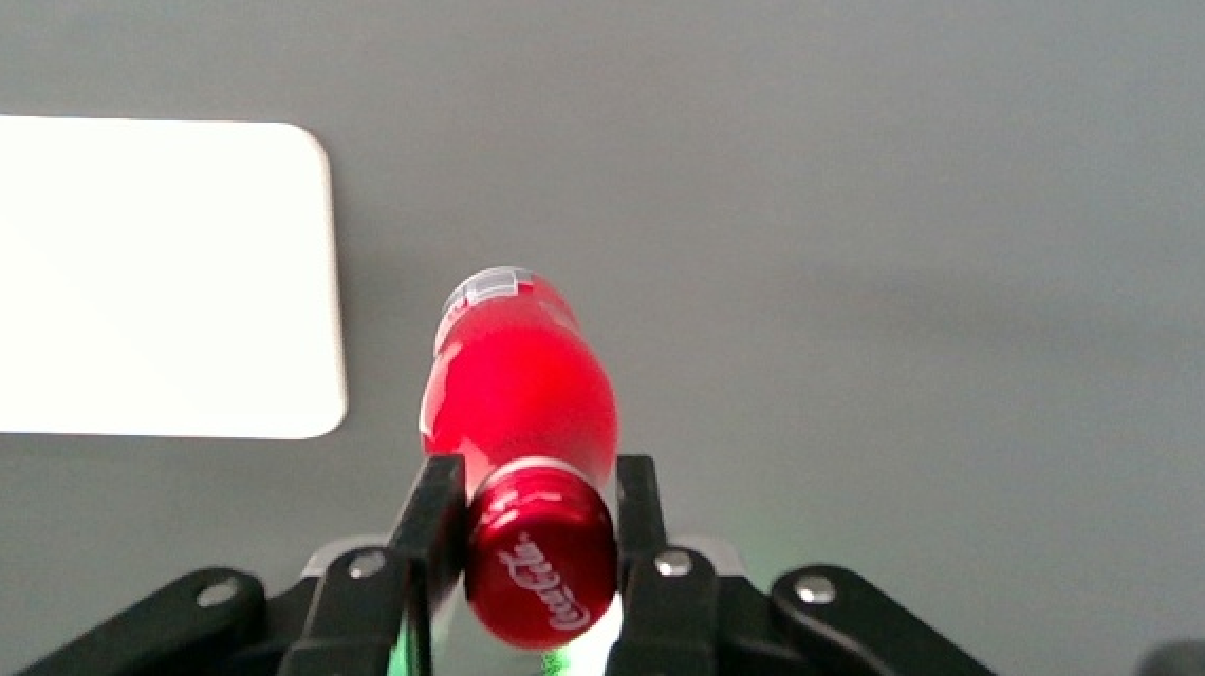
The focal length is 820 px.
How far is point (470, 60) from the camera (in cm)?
58.3
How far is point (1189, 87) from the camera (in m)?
0.601
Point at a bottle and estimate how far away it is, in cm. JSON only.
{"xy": [516, 400], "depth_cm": 18.1}
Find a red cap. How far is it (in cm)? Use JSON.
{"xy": [540, 546], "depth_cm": 13.3}
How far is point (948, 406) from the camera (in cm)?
68.1
